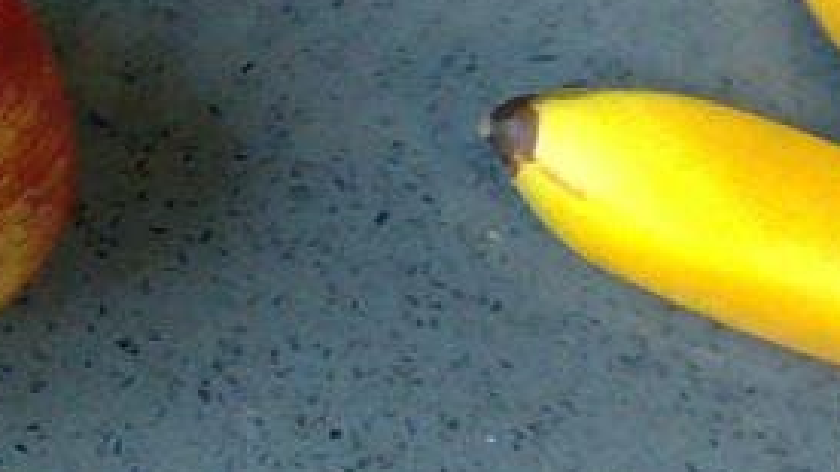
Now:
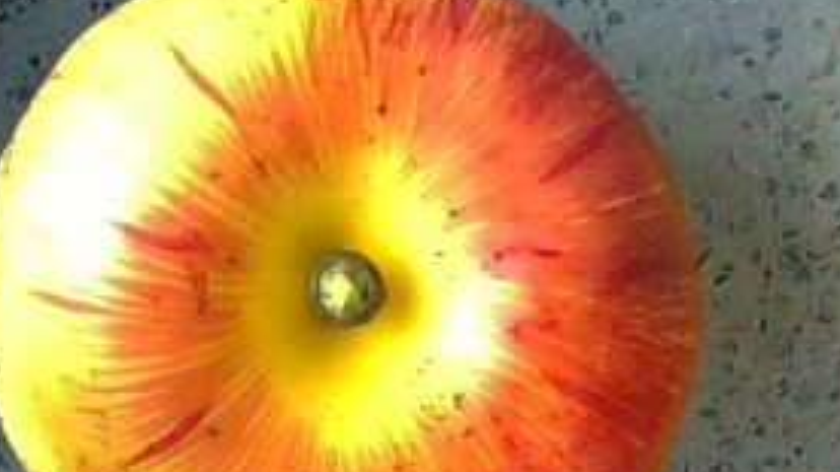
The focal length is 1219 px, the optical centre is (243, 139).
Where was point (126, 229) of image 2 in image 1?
out of view
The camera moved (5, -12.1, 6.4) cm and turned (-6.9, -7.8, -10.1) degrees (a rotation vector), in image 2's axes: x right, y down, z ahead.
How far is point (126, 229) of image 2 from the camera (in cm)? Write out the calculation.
Match in image 1: out of view, so can't triangulate
Depth by eye ≈ 10.7 cm
